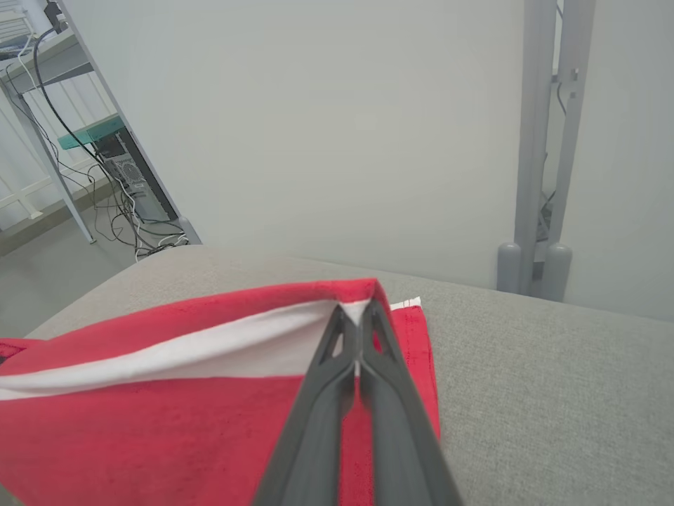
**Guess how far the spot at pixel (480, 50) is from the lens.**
46.9cm

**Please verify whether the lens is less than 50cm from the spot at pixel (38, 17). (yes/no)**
no

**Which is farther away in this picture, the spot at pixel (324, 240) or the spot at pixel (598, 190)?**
the spot at pixel (324, 240)

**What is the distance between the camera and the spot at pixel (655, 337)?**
23.4cm

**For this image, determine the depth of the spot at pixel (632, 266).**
50.1cm

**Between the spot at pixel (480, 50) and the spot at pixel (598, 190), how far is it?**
25.5cm

